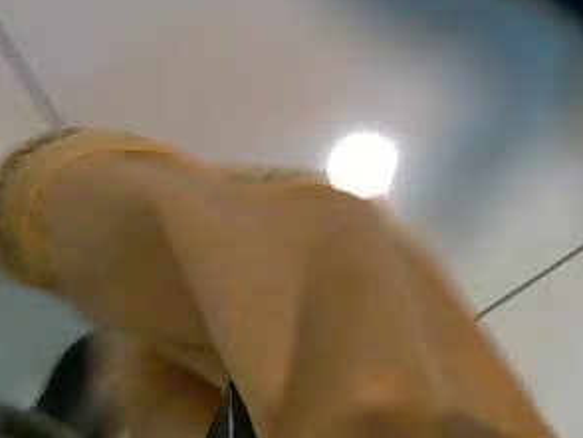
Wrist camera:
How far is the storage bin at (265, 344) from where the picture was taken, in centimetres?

Not found.

Can you see a tan garment? Answer yes or no.

Yes.

What's the z-distance of the surface at (385, 407) from the camera, in centimetres?

8.3cm.

